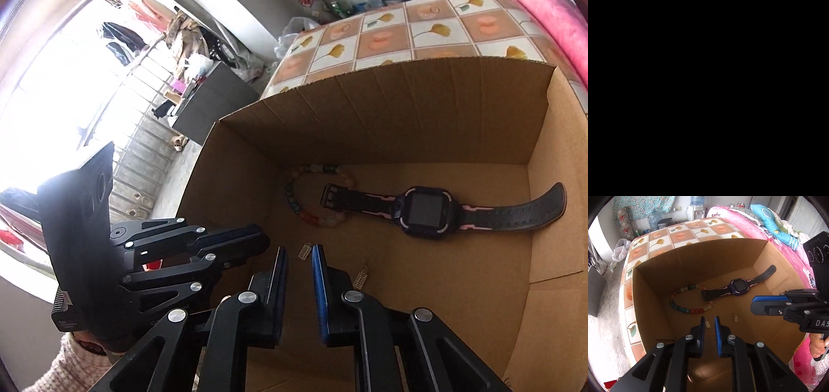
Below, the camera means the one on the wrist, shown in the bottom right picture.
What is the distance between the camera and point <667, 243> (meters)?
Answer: 0.276 meters
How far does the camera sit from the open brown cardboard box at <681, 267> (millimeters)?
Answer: 151 millimeters
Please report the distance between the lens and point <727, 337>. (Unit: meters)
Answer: 0.081 meters
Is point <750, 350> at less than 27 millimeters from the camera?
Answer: no
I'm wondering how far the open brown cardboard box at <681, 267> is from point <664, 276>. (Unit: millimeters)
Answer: 35 millimeters
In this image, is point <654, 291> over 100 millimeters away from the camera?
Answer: yes
